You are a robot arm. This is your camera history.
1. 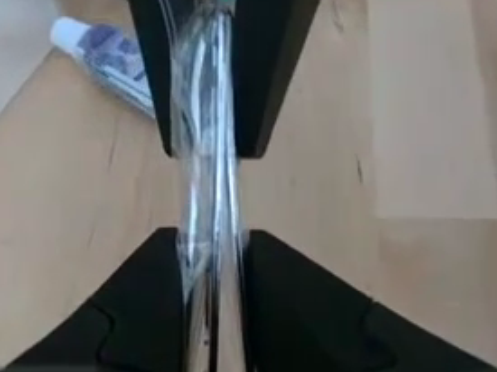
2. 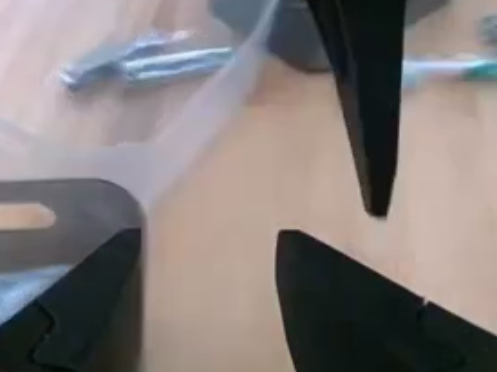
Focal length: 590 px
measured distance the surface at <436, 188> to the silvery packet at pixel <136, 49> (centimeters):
21.2
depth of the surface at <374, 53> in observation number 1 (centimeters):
25.3
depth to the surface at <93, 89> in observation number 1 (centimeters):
26.4
